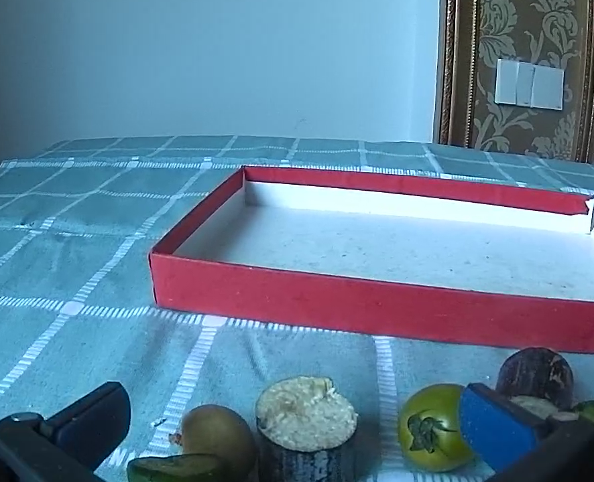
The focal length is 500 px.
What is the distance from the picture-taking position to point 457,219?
1.293 feet

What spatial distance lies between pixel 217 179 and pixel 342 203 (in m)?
0.16

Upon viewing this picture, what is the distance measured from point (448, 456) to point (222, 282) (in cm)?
14.6

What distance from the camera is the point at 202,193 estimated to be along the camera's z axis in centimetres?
46.3

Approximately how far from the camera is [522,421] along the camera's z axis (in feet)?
0.33

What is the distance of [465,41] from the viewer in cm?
82.9

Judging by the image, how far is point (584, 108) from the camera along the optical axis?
93.2 cm

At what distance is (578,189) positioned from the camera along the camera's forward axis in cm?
52.7

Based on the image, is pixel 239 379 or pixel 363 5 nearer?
pixel 239 379

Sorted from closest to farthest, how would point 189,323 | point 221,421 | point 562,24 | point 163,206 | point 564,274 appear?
point 221,421, point 189,323, point 564,274, point 163,206, point 562,24

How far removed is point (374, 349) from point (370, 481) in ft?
0.28

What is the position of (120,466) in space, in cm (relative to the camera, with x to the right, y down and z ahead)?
(-6.6, 8.4, 16.4)

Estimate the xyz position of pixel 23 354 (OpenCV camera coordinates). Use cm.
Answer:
(-14.1, 5.7, 22.6)

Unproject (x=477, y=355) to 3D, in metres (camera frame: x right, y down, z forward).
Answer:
(0.091, 0.057, 0.235)

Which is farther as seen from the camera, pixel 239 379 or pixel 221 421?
pixel 239 379

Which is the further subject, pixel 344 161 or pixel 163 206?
pixel 344 161

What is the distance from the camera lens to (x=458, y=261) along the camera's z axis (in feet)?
1.09

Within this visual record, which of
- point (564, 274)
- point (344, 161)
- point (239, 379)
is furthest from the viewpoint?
point (344, 161)

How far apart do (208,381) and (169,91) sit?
0.75 m

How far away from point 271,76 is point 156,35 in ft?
0.73

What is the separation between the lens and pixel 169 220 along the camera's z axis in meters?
0.40

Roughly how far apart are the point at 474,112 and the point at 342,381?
807 millimetres

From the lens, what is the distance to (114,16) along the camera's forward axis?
79.0 cm
